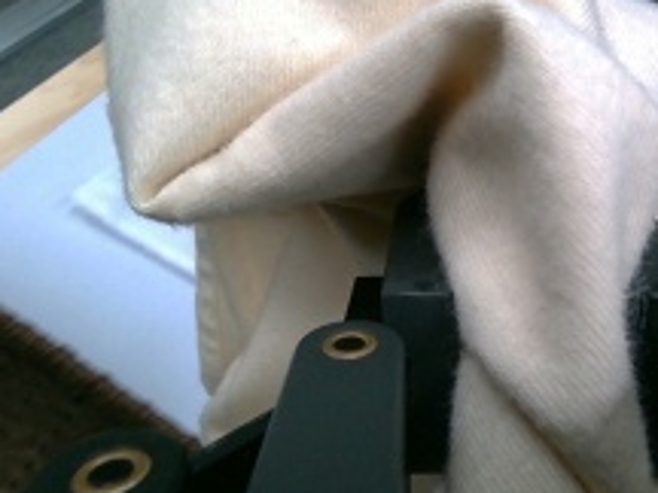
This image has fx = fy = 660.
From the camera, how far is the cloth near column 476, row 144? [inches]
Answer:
About 3 in
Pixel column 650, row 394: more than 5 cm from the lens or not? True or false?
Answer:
True
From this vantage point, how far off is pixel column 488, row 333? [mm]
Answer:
About 79 mm
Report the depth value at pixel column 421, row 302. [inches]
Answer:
About 3 in
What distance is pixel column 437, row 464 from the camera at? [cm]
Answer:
About 9 cm
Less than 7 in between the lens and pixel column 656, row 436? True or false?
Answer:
True
